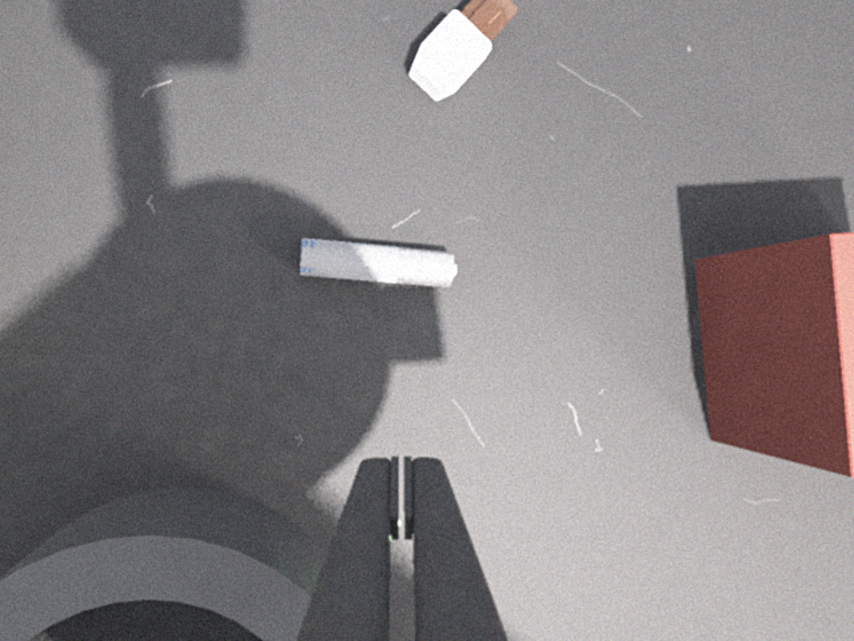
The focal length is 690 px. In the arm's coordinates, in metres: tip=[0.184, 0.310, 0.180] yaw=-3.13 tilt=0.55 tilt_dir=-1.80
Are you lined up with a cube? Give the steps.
Cube: pixel (845, 349)
Spot straight below the gripper: (359, 410)
Error right in the image ~ 0.111 m
Error up in the image ~ 0.019 m
Image right, in the arm's axes = (cos(yaw), sin(yaw)) = (cos(-3.13), sin(-3.13)) = (-1.000, -0.012)
Image up, in the arm's axes = (-sin(yaw), cos(yaw)) = (0.012, -1.000)
Move = error right * image right + error up * image up = 0.111 * (-1.000, -0.012) + 0.019 * (0.012, -1.000) = (-0.111, -0.020) m
Target = tip + move = (0.184, 0.310) + (-0.111, -0.020) = (0.073, 0.290) m
Distance to move = sqrt((-0.111)**2 + (-0.020)**2) = 0.113 m
Lined up (within 0.02 m)? 0.113 >= 0.02, so no
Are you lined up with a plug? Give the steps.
Plug: pixel (459, 46)
Spot straight below the gripper: (359, 410)
Error right in the image ~ 0.029 m
Error up in the image ~ 0.106 m
Image right, in the arm's axes = (cos(yaw), sin(yaw)) = (cos(-3.13), sin(-3.13)) = (-1.000, -0.012)
Image up, in the arm's axes = (-sin(yaw), cos(yaw)) = (0.012, -1.000)
Move = error right * image right + error up * image up = 0.029 * (-1.000, -0.012) + 0.106 * (0.012, -1.000) = (-0.028, -0.106) m
Target = tip + move = (0.184, 0.310) + (-0.028, -0.106) = (0.156, 0.204) m
Distance to move = sqrt((-0.028)**2 + (-0.106)**2) = 0.110 m
Lined up (within 0.02 m)? 0.110 >= 0.02, so no
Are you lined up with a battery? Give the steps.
Battery: pixel (376, 263)
Spot straight below the gripper: (359, 410)
Error right in the image ~ 0.004 m
Error up in the image ~ 0.043 m
Image right, in the arm's axes = (cos(yaw), sin(yaw)) = (cos(-3.13), sin(-3.13)) = (-1.000, -0.012)
Image up, in the arm's axes = (-sin(yaw), cos(yaw)) = (0.012, -1.000)
Move = error right * image right + error up * image up = 0.004 * (-1.000, -0.012) + 0.043 * (0.012, -1.000) = (-0.003, -0.043) m
Target = tip + move = (0.184, 0.310) + (-0.003, -0.043) = (0.181, 0.267) m
Distance to move = sqrt((-0.003)**2 + (-0.043)**2) = 0.043 m
Lined up (within 0.02 m)? 0.043 >= 0.02, so no
